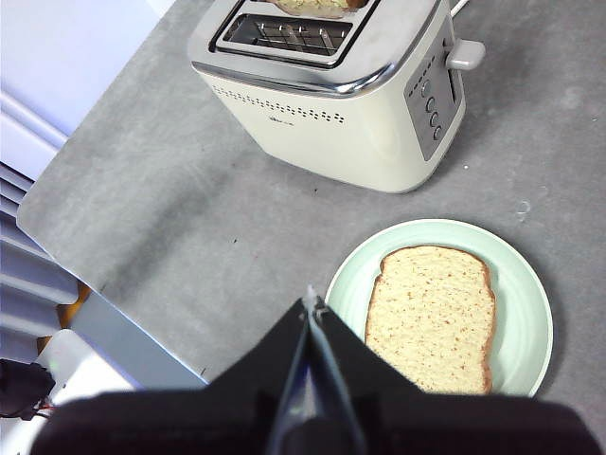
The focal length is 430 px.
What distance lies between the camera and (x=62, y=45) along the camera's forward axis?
52.00 inches

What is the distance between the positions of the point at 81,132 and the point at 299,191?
520 mm

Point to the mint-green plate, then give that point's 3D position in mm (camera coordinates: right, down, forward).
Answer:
[526, 283], at (189, 50, 375)

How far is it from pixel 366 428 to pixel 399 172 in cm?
38.2

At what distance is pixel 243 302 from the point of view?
1.653 ft

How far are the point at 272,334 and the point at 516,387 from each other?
0.32 meters

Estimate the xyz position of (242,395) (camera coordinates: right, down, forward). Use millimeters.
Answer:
(-10, 24, 60)

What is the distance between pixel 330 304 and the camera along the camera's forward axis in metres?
0.44

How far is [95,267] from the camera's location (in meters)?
0.63

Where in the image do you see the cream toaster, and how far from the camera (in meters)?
(331, 103), 0.358 meters

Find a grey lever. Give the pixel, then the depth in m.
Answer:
(465,54), 0.371 m

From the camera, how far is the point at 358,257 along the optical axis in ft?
1.47

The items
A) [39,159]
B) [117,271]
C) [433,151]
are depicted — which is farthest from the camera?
[39,159]

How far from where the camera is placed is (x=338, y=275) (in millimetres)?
443

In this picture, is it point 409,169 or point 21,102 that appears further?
point 21,102

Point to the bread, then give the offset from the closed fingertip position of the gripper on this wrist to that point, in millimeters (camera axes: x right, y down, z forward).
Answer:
(434, 317), offset (112, 56, 253)

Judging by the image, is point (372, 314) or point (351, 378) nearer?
point (351, 378)

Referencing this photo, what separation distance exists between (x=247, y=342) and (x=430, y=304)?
8.21 inches

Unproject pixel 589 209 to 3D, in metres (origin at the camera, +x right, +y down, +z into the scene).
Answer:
(0.258, -0.015, 0.396)

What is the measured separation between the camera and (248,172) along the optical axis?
1.955 feet

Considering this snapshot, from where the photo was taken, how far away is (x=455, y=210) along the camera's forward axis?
0.45 meters
